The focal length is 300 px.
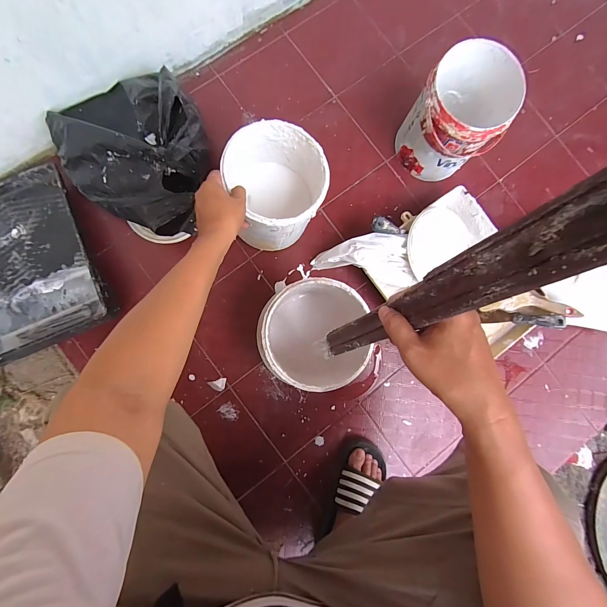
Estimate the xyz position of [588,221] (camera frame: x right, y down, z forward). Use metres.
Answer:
(0.143, -0.041, 0.151)

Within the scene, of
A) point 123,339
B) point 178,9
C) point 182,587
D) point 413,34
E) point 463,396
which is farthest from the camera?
point 413,34

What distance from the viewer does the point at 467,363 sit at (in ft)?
0.827

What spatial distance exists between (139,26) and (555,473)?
1315 millimetres

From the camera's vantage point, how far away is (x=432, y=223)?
619 millimetres

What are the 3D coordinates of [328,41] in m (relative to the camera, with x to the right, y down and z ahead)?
(0.063, -0.660, 0.758)

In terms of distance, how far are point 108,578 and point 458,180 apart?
877mm

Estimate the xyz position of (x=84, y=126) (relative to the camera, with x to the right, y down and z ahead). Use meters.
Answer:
(-0.400, -0.323, 0.551)

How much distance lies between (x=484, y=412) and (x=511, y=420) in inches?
1.04

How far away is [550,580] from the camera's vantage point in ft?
0.763

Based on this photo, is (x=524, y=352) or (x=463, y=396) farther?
(x=524, y=352)

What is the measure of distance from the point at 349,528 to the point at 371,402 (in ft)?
0.990

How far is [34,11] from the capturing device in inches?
19.08

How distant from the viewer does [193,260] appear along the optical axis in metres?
0.378

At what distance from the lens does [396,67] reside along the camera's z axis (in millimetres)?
753

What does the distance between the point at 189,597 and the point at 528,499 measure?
365mm

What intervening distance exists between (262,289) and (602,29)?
1197 mm

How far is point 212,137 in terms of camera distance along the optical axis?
0.705 m

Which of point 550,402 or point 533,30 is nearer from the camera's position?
point 550,402

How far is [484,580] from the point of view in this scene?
0.264 meters

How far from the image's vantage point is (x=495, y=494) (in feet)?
0.801

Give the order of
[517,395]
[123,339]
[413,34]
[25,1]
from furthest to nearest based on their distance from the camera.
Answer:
[413,34]
[517,395]
[25,1]
[123,339]
